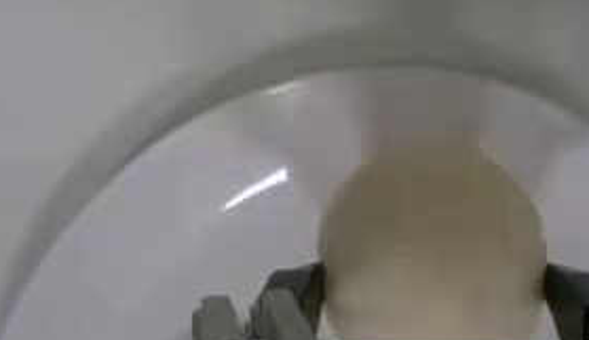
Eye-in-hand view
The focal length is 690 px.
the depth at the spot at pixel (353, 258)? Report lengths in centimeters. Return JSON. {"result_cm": 22.9}
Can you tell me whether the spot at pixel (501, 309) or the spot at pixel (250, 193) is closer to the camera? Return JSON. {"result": "spot at pixel (501, 309)"}
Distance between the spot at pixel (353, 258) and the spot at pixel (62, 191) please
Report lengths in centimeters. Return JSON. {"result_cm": 15.0}
